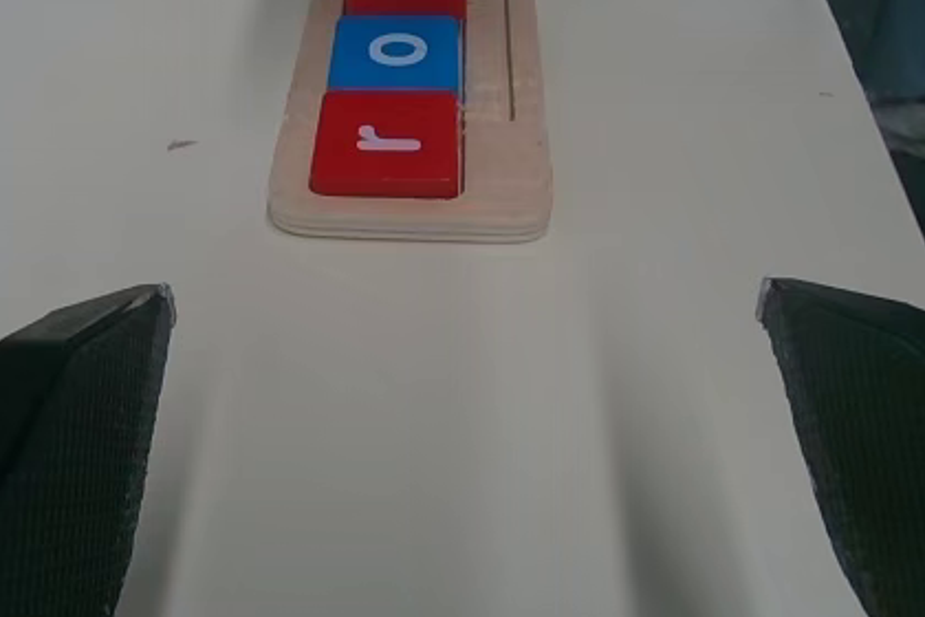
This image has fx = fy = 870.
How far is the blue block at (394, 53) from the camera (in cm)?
20.7
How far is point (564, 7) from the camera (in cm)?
24.3
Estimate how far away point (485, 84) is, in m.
0.212
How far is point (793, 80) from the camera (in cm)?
21.9
